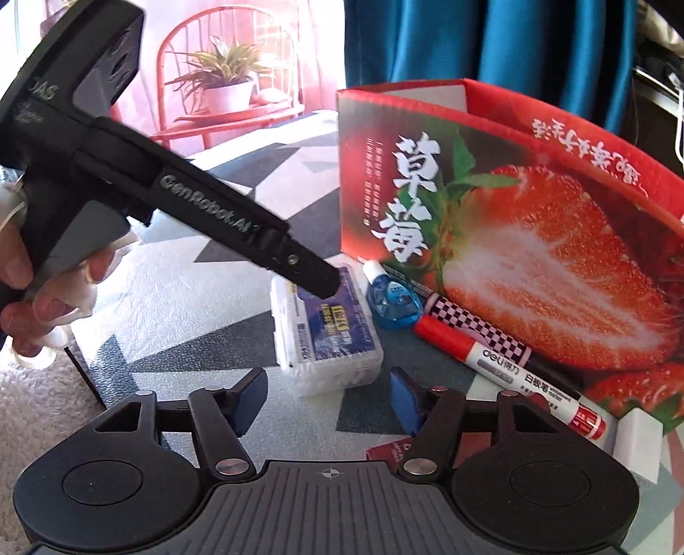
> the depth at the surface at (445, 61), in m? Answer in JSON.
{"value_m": 0.37}
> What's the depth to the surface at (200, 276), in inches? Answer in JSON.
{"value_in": 9}
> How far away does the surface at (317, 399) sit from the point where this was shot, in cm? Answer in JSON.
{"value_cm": 17}
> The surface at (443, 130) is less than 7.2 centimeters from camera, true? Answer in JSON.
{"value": false}
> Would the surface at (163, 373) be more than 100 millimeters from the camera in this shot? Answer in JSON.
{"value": true}
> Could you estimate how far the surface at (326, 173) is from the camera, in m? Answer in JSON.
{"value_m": 0.36}
